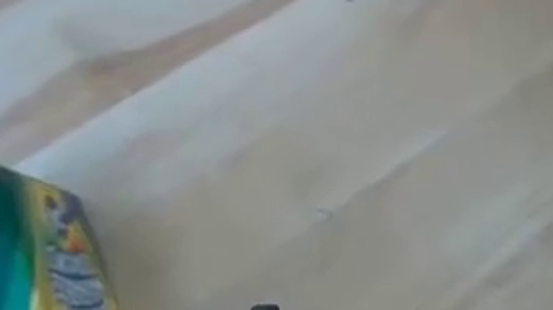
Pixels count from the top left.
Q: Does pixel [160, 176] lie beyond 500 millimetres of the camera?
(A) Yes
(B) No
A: B
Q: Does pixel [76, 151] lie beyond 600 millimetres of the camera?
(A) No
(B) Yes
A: A
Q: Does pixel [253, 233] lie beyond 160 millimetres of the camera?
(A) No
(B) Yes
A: B
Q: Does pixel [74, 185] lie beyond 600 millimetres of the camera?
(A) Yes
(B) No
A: B
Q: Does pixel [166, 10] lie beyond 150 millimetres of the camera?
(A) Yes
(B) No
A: A
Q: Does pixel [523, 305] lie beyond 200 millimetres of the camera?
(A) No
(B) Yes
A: B
